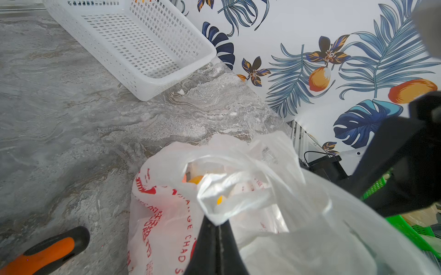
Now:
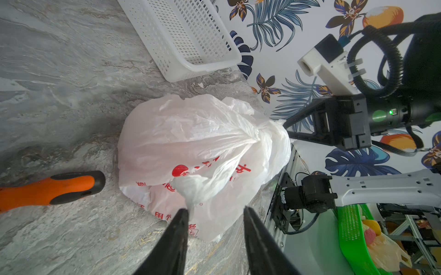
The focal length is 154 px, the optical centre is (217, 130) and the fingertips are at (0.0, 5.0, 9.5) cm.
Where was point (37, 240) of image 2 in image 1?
out of view
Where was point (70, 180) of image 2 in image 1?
[45, 250]
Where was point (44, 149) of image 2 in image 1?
[17, 221]
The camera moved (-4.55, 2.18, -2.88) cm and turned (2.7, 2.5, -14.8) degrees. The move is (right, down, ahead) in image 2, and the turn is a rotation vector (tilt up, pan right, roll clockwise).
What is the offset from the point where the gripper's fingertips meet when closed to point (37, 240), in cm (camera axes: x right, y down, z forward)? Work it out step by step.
In image 1: out of view, so can't triangulate
Depth ≈ 17.2 cm
Right of the camera ≈ -20.0 cm
Down from the camera ≈ 11.6 cm
Offset = (right, down, depth) - fingertips = (-20.0, 11.6, 17.2) - (0.0, 5.0, 9.5) = (-20.0, 6.6, 7.7) cm
Between the fingers? no
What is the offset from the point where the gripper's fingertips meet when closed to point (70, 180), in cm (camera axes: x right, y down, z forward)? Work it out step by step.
In image 1: (45, 250)
Lens distortion: small
With the camera's turn undone = (45, 250) rotated by (-2.7, -2.5, 14.8) degrees = (-6, 215)
Shift in x = -6 - 70 = -76 px
Pixels from centre = -6 - 217 = -223 px
Depth = (focal length * move right - pixels from centre * move ahead) / shift = (154 * (-4.55) - (-223) * (-2.88)) / (-76) = (-700.7 - 642.24) / (-76) = -1342.94 / (-76) = 17.7 cm
Right of the camera ≈ -16.8 cm
Down from the camera ≈ 5.4 cm
Offset = (right, down, depth) - fingertips = (-16.8, 5.4, 17.7) - (0.0, 5.0, 9.5) = (-16.8, 0.4, 8.2) cm
Between the fingers? no
